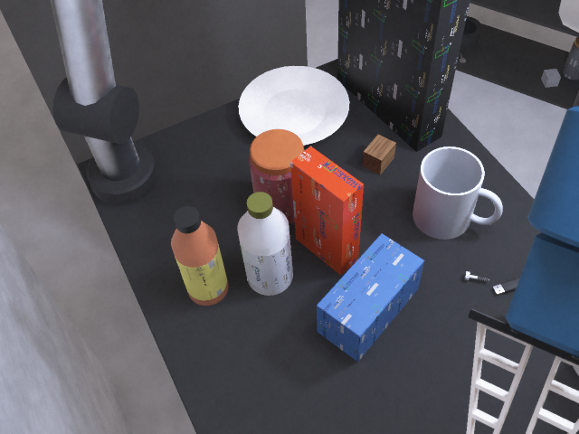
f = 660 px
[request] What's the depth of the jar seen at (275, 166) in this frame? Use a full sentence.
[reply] The estimated depth of the jar seen at (275, 166) from the camera is 85.5 centimeters.
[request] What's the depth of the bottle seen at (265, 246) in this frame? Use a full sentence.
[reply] The estimated depth of the bottle seen at (265, 246) from the camera is 79.7 centimeters.
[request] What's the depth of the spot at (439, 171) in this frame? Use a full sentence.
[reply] The estimated depth of the spot at (439, 171) from the camera is 93.3 centimeters.
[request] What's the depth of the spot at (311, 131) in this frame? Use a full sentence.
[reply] The estimated depth of the spot at (311, 131) from the camera is 105.3 centimeters.
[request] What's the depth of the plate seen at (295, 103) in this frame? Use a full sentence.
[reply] The estimated depth of the plate seen at (295, 103) from the camera is 109.3 centimeters.
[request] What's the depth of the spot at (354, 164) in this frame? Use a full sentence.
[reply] The estimated depth of the spot at (354, 164) from the camera is 101.9 centimeters.
